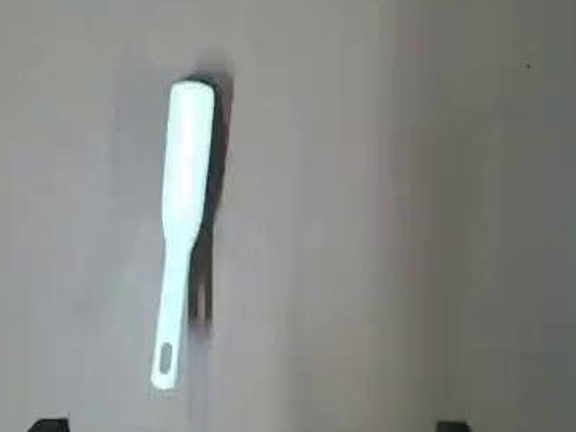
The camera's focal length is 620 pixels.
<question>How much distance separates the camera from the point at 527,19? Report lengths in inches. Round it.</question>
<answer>23 inches.</answer>
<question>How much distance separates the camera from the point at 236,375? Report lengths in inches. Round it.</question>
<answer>25 inches.</answer>
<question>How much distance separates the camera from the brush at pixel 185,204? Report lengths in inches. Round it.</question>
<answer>23 inches.</answer>
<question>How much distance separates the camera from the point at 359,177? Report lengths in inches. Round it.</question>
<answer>24 inches.</answer>
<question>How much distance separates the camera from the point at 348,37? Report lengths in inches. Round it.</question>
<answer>23 inches.</answer>
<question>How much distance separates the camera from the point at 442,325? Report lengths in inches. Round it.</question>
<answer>25 inches.</answer>
